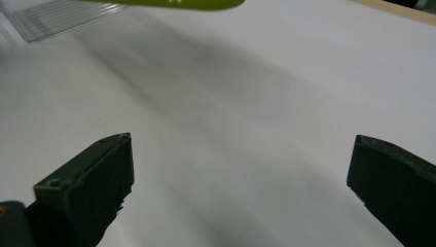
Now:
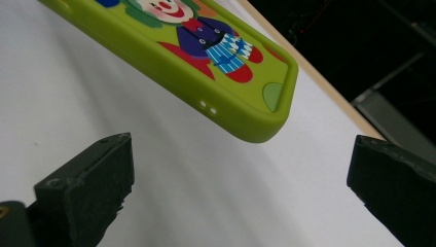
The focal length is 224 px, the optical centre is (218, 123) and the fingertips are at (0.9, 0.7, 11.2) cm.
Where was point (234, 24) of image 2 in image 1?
out of view
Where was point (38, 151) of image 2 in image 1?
[100, 124]
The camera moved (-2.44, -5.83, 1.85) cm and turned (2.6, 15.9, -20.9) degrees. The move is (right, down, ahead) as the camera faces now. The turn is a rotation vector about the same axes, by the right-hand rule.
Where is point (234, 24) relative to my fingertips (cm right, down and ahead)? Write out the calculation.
Same point in image 1: out of view, so can't triangulate
Depth: about 12.7 cm
Right of the camera = (x - centre x) * depth / focal length = (234 - 218) * 12.7 / 224 = 0.9 cm
Down from the camera = (y - centre y) * depth / focal length = (24 - 123) * 12.7 / 224 = -5.6 cm
From the fingertips = (right, down, depth) - fingertips = (0.9, -5.6, 12.7) - (0.9, 0.7, 11.2) = (0.0, -6.3, 1.5) cm
Between the fingers? no
